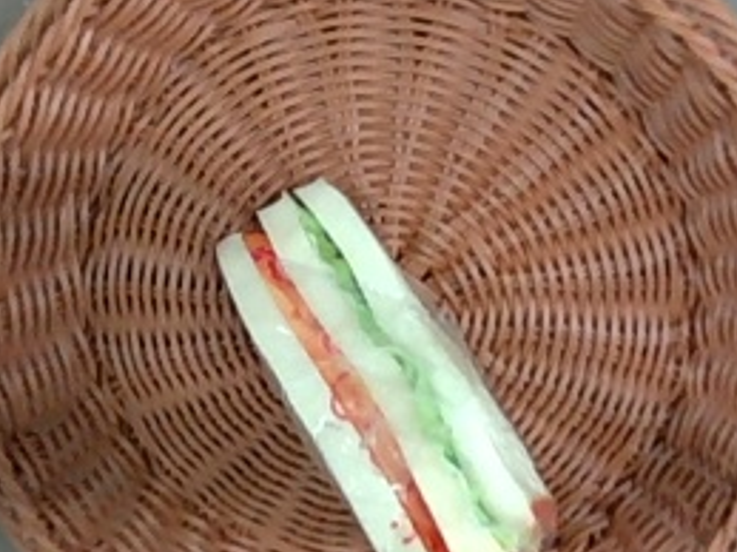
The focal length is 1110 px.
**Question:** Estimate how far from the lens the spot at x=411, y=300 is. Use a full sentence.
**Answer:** From the viewpoint of this photo, the spot at x=411, y=300 is 34.8 cm away.

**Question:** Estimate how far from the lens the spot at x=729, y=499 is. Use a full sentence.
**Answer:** From the viewpoint of this photo, the spot at x=729, y=499 is 35.8 cm away.

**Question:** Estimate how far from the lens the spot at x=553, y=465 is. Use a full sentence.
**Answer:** From the viewpoint of this photo, the spot at x=553, y=465 is 39.9 cm away.

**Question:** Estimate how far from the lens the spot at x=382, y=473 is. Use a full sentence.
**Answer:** From the viewpoint of this photo, the spot at x=382, y=473 is 30.8 cm away.

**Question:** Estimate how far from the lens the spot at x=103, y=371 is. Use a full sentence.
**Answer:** From the viewpoint of this photo, the spot at x=103, y=371 is 41.1 cm away.

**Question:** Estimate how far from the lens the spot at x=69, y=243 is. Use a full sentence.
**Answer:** From the viewpoint of this photo, the spot at x=69, y=243 is 39.9 cm away.

